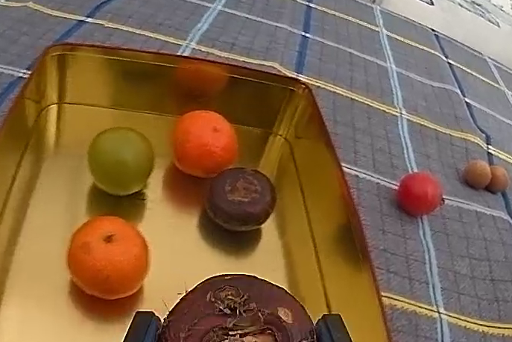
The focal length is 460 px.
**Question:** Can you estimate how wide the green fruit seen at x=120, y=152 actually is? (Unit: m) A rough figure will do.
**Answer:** 0.04 m

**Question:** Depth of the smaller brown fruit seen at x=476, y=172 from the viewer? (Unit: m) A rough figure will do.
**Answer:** 0.35 m

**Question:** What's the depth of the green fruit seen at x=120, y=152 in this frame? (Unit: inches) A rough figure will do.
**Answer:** 9 in

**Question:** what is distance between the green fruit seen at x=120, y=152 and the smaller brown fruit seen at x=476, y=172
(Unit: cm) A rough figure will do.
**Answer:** 29 cm

